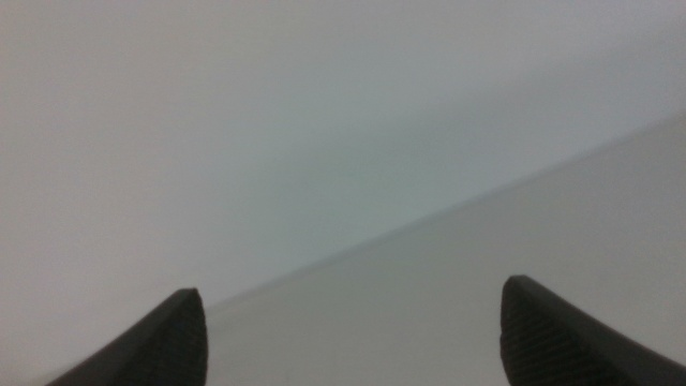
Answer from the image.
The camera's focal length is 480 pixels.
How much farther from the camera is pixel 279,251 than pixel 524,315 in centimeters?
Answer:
approximately 47.5cm
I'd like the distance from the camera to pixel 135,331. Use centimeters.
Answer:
approximately 9.3cm
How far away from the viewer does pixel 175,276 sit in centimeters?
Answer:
approximately 54.6cm
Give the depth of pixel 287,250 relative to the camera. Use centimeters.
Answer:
approximately 58.4cm
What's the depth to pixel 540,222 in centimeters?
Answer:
approximately 61.7cm
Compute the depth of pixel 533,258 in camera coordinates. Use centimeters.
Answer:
approximately 57.9cm
